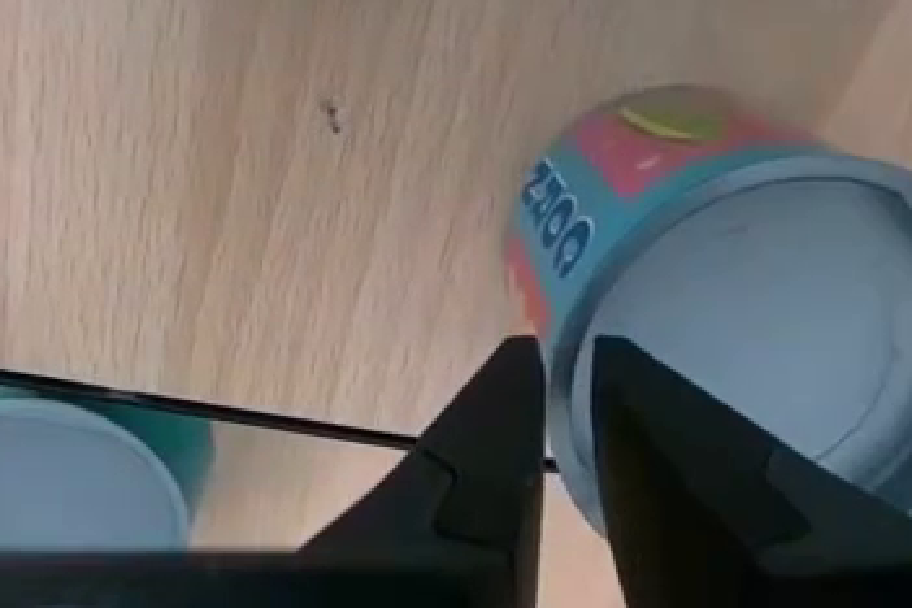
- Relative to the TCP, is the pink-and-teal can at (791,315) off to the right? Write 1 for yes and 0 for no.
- 1
